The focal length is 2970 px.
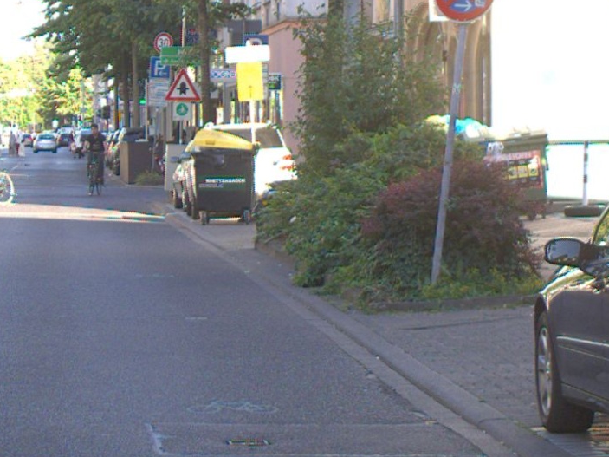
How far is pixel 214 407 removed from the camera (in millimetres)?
16432

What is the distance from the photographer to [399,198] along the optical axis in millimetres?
28464

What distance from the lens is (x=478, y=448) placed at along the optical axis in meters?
14.6

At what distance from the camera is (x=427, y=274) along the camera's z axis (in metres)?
25.2

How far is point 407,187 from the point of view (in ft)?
85.2

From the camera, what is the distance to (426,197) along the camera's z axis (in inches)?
1007

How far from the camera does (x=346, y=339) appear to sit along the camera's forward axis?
21.8 metres
